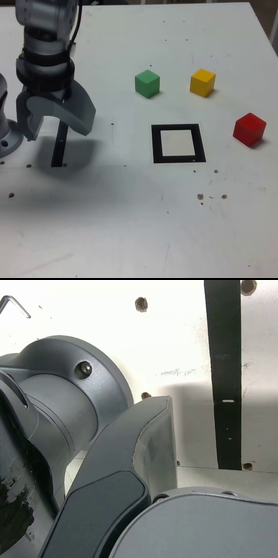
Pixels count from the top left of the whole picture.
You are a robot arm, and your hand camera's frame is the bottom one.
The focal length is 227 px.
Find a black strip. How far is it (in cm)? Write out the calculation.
Position in the image: (226, 372)
Edges: (211, 375), (241, 375)
Size in pixels = 241 - 211 = 30 px
Physical size ~ 2.0 cm
Distance = focal length * physical size / size in pixels = 227 * 2.0 / 30 = 15.1 cm
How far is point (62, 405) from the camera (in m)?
0.15
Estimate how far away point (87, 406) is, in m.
0.16
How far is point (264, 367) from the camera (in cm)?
14.5
